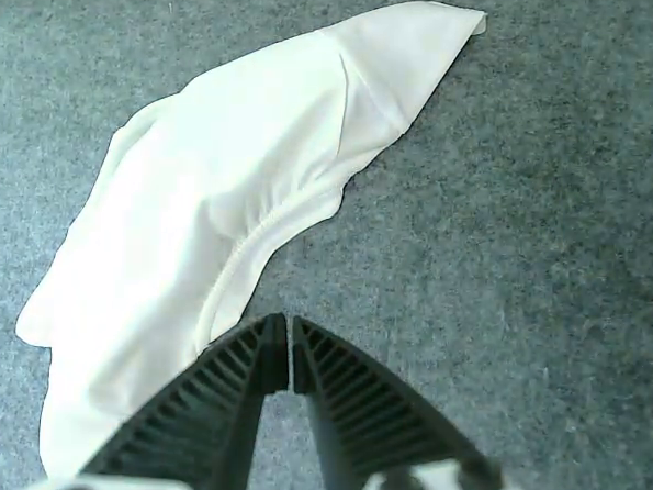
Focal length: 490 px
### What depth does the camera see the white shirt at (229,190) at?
280 millimeters.

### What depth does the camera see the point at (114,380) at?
284 millimeters.

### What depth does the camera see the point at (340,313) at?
309 millimeters.

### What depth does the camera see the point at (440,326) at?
297 millimeters.

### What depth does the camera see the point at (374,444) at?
87 millimeters.

